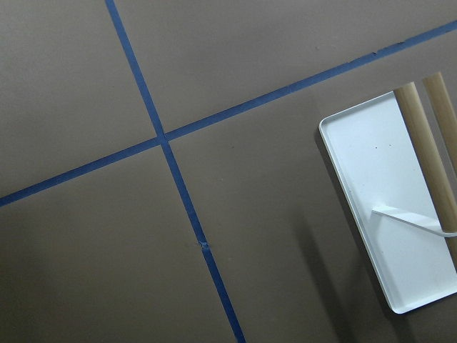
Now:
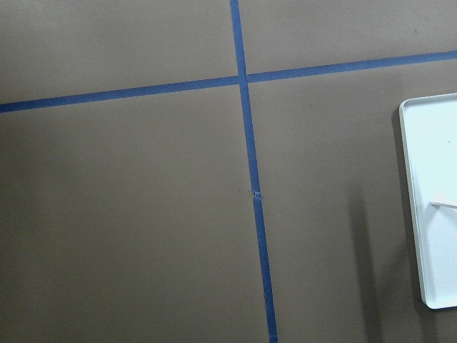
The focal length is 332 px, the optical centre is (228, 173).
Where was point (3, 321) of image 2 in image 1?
out of view
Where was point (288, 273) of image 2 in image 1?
[253, 312]
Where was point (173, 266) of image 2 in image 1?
[143, 333]
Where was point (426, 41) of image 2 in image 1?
[329, 55]
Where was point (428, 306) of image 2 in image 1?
[397, 311]
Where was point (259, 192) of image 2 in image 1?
[206, 242]
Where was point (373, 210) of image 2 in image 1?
[319, 232]
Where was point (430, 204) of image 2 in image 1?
[373, 212]
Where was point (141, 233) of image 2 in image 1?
[104, 309]
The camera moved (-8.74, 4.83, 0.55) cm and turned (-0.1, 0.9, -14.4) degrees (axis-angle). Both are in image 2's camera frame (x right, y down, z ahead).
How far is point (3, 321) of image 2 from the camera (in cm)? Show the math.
Match in image 1: out of view, so can't triangulate
Estimated depth ~ 38.4 cm
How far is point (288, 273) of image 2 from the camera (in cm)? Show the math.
Match in image 1: (253, 312)
Lens distortion: small
Without the rotation = (253, 312) rotated by (0.1, -0.9, 14.4) degrees = (213, 312)
Parallax in x = 213 - 288 = -75 px
Pixels from centre = 213 - 228 = -15 px
Depth = (focal length * move right - pixels from centre * move ahead) / parallax = (332 * (-8.74) - (-15) * 0.55) / (-75) = (-2901.68 - (-8.25)) / (-75) = -2893.43 / (-75) = 38.6 cm
